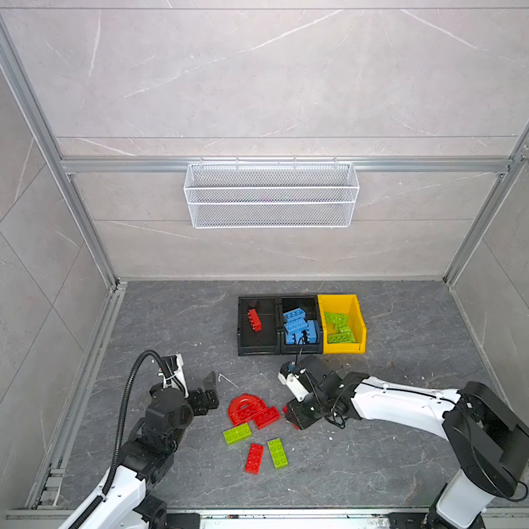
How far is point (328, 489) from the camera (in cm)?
80.9
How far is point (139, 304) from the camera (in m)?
1.167
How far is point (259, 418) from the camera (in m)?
0.894
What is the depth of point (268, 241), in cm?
114.4
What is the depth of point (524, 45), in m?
0.753
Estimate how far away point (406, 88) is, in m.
0.811
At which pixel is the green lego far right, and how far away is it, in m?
(337, 321), 1.094 m
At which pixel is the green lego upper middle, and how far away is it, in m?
(343, 335), 1.055 m
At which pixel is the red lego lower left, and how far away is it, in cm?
(255, 457), 83.5 cm
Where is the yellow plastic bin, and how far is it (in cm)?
(343, 323), 110.6 cm
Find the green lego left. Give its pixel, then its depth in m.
(238, 433), 0.874 m
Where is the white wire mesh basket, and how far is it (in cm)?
(211, 201), 95.6 cm
